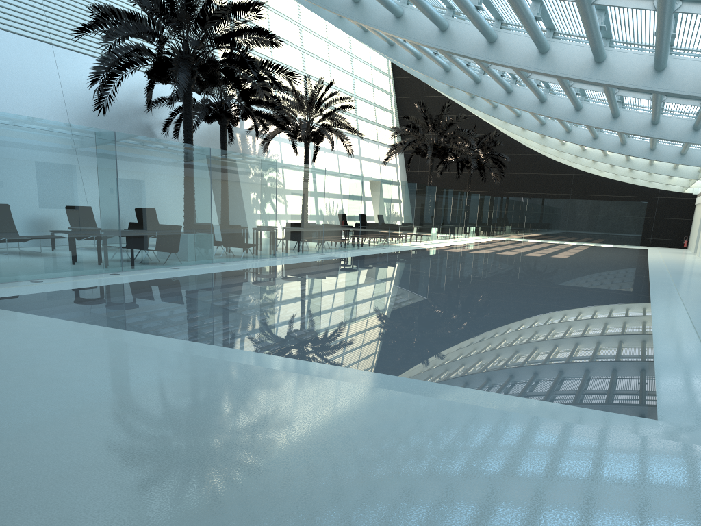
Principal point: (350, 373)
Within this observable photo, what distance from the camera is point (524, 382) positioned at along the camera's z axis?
18.3ft

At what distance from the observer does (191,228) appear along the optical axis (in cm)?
1364

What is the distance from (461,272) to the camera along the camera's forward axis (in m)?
15.6

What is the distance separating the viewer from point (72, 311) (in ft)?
26.1

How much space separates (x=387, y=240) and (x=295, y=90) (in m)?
7.01

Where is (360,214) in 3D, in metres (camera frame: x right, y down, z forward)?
(0.36, -5.78, 21.56)

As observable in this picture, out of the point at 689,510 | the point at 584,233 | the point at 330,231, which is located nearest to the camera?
the point at 689,510

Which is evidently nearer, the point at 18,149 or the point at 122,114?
the point at 18,149

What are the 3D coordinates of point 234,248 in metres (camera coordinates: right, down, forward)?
(-2.96, -3.20, 15.20)

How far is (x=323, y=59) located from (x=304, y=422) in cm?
3369

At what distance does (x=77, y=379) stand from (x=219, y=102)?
60.8ft

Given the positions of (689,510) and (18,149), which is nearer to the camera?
(689,510)

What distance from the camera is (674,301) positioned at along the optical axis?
1173cm

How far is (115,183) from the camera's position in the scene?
37.8ft

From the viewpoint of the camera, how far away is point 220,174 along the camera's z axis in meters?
14.3

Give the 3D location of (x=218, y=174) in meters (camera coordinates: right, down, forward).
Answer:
(-3.14, -4.74, 14.21)

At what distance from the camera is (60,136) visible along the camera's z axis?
10.3 meters

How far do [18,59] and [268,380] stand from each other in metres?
16.8

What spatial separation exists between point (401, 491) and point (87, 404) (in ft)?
8.08

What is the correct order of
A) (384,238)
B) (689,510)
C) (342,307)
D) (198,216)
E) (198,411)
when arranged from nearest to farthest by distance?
(689,510) → (198,411) → (342,307) → (198,216) → (384,238)

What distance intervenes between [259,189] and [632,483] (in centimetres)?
1412

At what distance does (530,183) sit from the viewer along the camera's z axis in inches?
1565

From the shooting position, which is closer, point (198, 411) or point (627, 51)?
point (198, 411)
